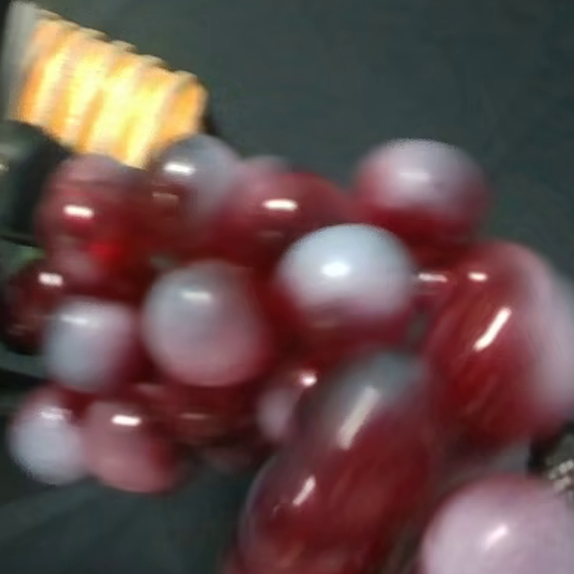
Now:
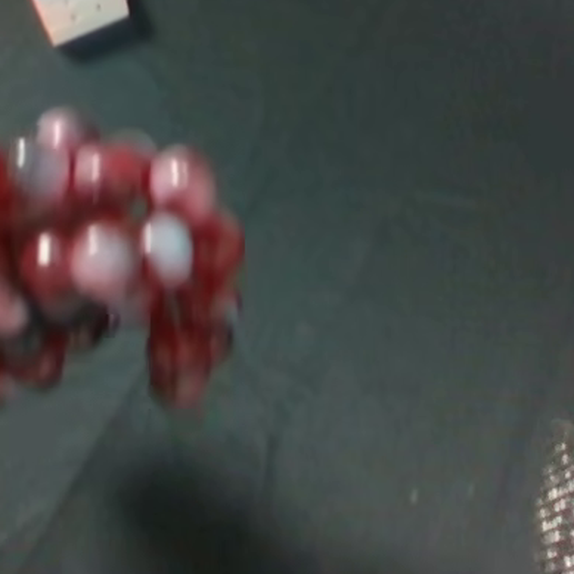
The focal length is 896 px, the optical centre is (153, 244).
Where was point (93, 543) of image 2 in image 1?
[190, 523]
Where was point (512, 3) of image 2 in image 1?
out of view
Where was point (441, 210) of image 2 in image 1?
out of view
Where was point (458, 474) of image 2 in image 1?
out of view
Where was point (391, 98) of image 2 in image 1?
out of view
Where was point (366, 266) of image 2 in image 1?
out of view
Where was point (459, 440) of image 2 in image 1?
out of view
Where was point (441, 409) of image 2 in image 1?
out of view
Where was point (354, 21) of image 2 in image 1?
out of view
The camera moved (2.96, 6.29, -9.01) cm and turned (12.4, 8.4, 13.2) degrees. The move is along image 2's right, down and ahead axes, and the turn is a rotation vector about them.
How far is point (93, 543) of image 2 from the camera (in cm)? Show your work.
In image 1: (190, 523)
Lens distortion: small
Without the rotation = (190, 523) rotated by (-12.4, -8.4, -13.2) degrees = (149, 751)
Parallax in y = 751 - 543 = 208 px
Pixels from centre = 751 - 244 = 507 px
Depth = (focal length × move down - pixels from centre × move ahead) / parallax = (896 × 6.29 - 507 × (-9.01)) / 208 = (5635.84 - (-4568.07)) / 208 = 10203.91 / 208 = 49.1 cm
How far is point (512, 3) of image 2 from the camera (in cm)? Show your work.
In image 1: out of view, so can't triangulate
Depth ≈ 59.8 cm
